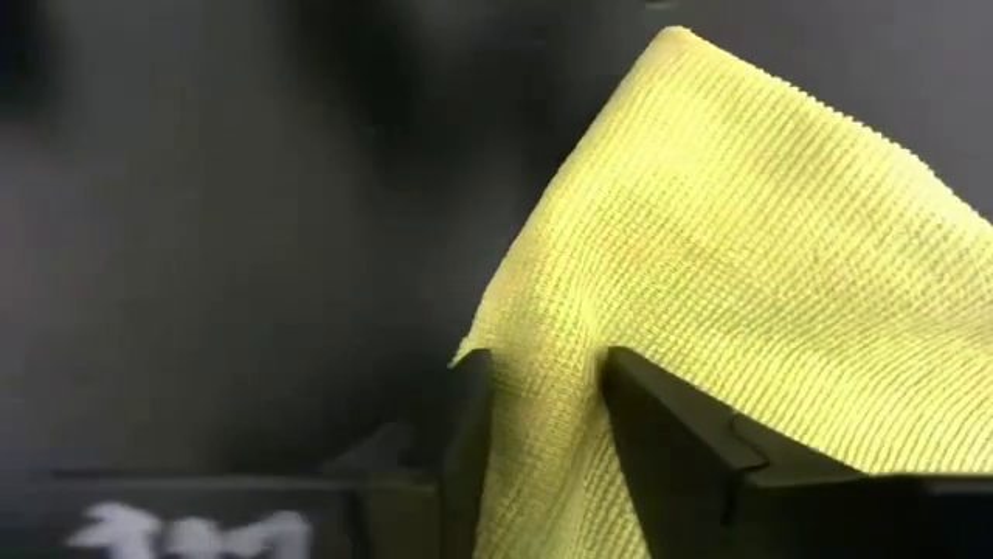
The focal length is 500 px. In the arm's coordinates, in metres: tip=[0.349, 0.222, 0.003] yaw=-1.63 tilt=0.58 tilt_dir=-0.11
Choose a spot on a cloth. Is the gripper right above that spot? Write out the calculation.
Cloth: pixel (747, 243)
Spot straight below the gripper: (545, 367)
Gap right in the picture ≈ 0.047 m
Gap up in the picture ≈ 0.029 m
Picture right, in the arm's axes = (cos(yaw), sin(yaw)) = (cos(-1.63), sin(-1.63)) = (-0.059, -0.998)
Picture up, in the arm's axes = (-sin(yaw), cos(yaw)) = (0.998, -0.059)
Move = gap right × picture right + gap up × picture up = 0.047 × (-0.059, -0.998) + 0.029 × (0.998, -0.059) = (0.026, -0.049) m
New position = tip + move = (0.349, 0.222) + (0.026, -0.049) = (0.375, 0.173) m
Distance to move = √(0.026² + (-0.049)²) = 0.055 m
Lined up (within 0.02 m)? 0.055 ≥ 0.02, so no
